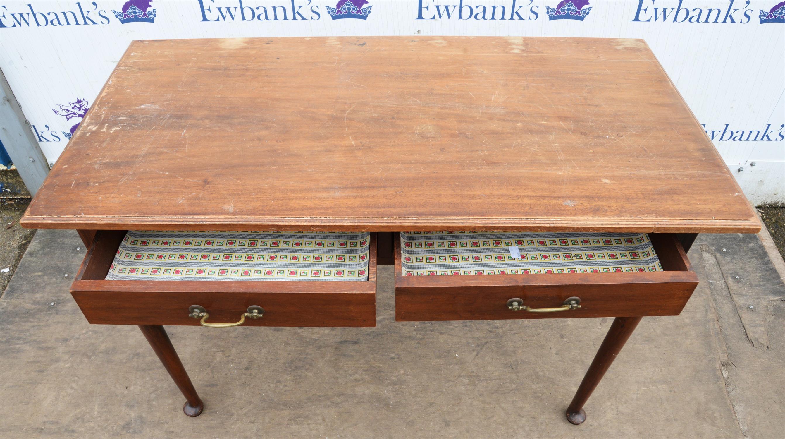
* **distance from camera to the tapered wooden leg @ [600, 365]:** 1.307 m
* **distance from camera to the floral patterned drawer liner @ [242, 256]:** 1.219 m
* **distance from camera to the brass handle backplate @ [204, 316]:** 1.094 m
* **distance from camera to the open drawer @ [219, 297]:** 1.066 m
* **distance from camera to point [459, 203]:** 1.062 m
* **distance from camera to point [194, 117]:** 1.243 m
